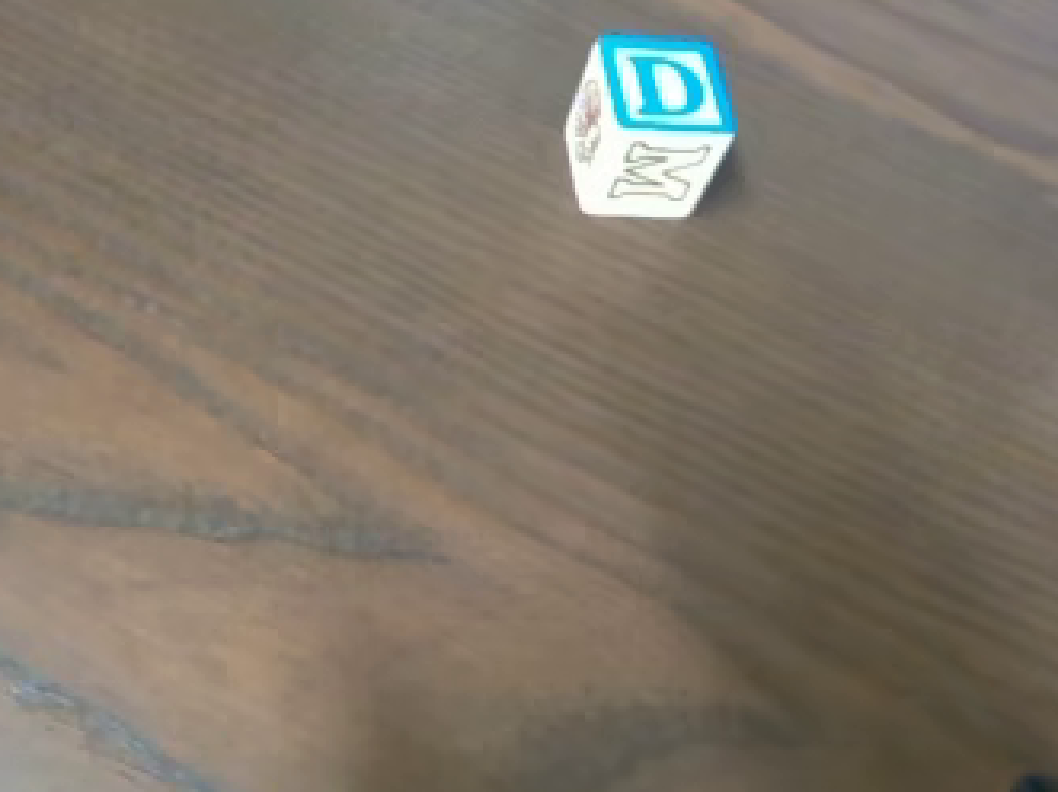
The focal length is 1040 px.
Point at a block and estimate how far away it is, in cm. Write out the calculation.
Location: (650, 119)
Edge pixels: (650, 39), (650, 215)
Span in pixels = 215 - 39 = 176 px
True span ≈ 4.0 cm
Distance from the camera = focal length * true span / span in pixels = 1040 * 4.0 / 176 = 23.6 cm
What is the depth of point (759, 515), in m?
0.230
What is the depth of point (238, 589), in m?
0.202
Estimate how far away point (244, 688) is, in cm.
19.4
